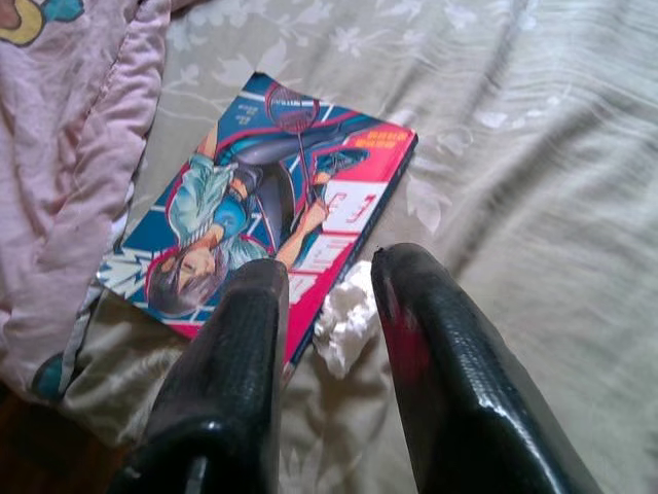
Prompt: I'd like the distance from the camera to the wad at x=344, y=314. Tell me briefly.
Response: Its depth is about 23.3 cm.

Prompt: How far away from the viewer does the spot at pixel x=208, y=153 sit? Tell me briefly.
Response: I'd estimate 29.5 cm.

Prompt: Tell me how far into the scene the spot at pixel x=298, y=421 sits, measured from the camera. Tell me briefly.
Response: It's roughly 23.4 cm from the lens.

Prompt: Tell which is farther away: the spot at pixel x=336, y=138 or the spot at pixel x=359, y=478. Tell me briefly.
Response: The spot at pixel x=336, y=138 is the farther one.

